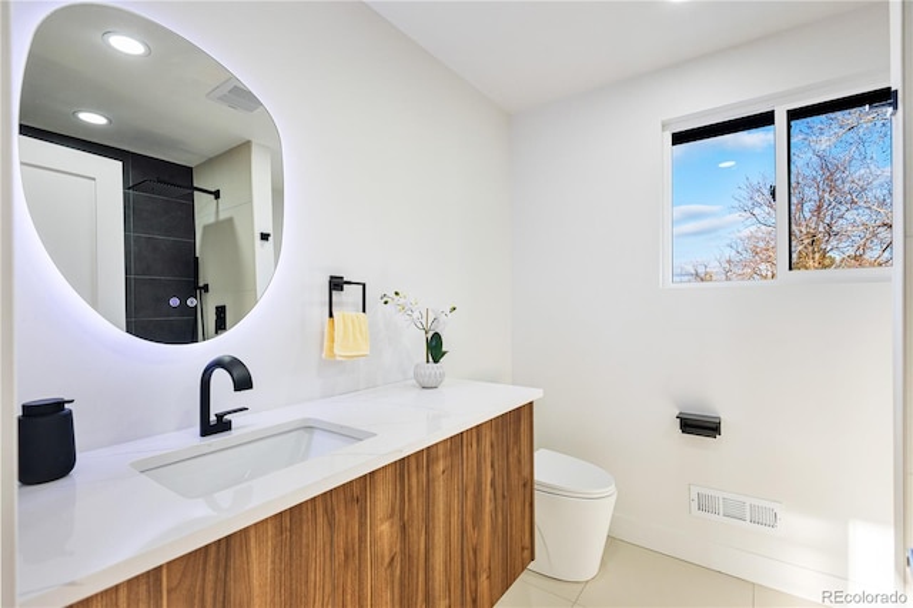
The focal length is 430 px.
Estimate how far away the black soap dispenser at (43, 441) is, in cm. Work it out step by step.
Endpoints: (45, 398), (46, 483)
Physical size: about 17.3 cm
Apparent size = sqrt((46 - 45)^2 + (483 - 398)^2) = 85 px
Depth = focal length * physical size / apparent size = 430 * 17.3 / 85 = 87.5 cm
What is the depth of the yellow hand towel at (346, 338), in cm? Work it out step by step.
Endpoints: (345, 311), (345, 359)
Physical size: about 18.5 cm
Apparent size = 359 - 311 = 48 px
Depth = focal length * physical size / apparent size = 430 * 18.5 / 48 = 165.7 cm
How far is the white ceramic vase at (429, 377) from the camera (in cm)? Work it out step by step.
Endpoints: (413, 375), (444, 375)
Physical size: about 13.2 cm
Apparent size = 444 - 413 = 31 px
Depth = focal length * physical size / apparent size = 430 * 13.2 / 31 = 183.1 cm
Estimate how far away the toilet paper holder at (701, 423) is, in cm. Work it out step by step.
Endpoints: (676, 419), (721, 425)
Physical size: about 23.0 cm
Apparent size = sqrt((721 - 676)^2 + (425 - 419)^2) = 45 px
Depth = focal length * physical size / apparent size = 430 * 23.0 / 45 = 219.8 cm
